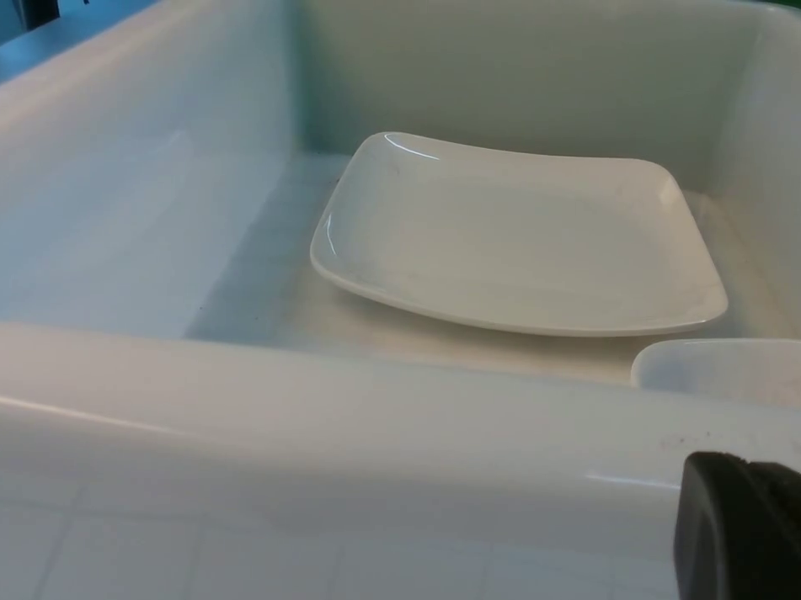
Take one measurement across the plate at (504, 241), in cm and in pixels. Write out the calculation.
Real size ≈ 22.9 cm
Edges: (322, 217), (712, 261)
Size in pixels = √((712 − 322)² + (261 − 217)²) = 392 px
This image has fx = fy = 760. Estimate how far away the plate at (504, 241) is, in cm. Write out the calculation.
Distance from the camera = focal length × real size ÷ size in pixels = 760 × 22.9 ÷ 392 = 44.4 cm
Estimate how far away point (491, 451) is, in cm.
12.1
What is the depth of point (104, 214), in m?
0.300
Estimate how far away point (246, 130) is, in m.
0.448
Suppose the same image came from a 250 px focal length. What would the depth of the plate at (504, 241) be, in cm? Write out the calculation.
Distance from the camera = focal length × real size ÷ size in pixels = 250 × 22.9 ÷ 392 = 14.6 cm
